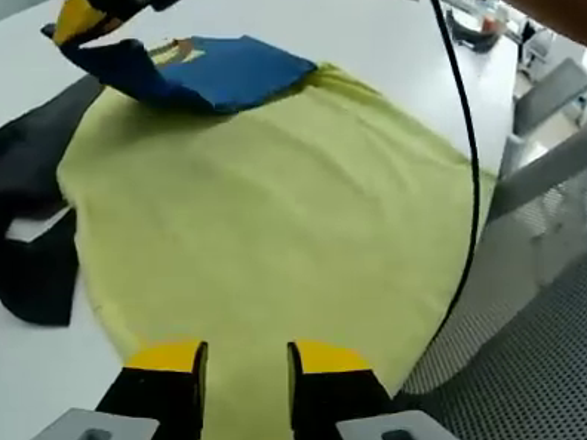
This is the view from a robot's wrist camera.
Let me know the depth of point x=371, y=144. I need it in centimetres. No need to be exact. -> 29 centimetres.
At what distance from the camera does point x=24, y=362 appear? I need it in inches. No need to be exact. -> 5 inches.
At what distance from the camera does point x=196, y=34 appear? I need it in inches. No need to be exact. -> 16 inches.
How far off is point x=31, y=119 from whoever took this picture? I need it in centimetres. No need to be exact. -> 23 centimetres.
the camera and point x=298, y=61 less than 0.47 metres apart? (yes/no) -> Yes.
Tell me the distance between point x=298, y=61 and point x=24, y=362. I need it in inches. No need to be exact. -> 15 inches.
